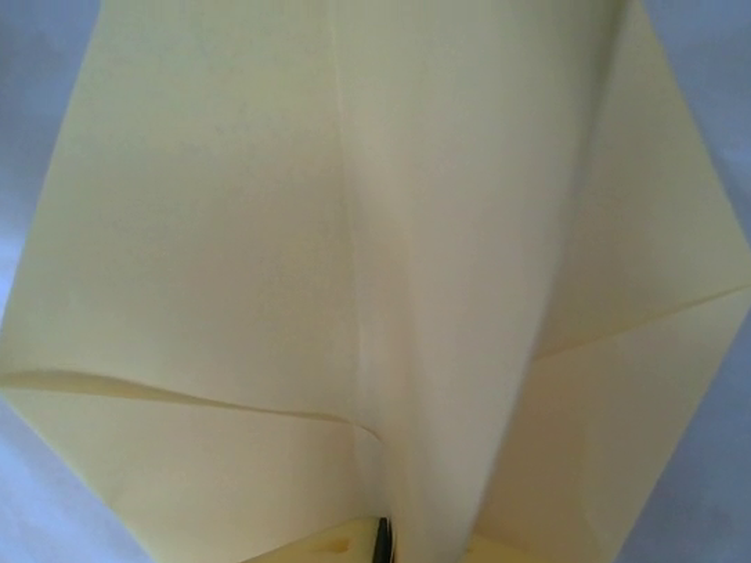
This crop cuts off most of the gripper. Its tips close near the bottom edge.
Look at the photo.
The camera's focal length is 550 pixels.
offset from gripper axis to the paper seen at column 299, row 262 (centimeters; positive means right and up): (-1.5, 4.6)
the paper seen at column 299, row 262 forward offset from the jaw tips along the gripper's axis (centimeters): 1.4
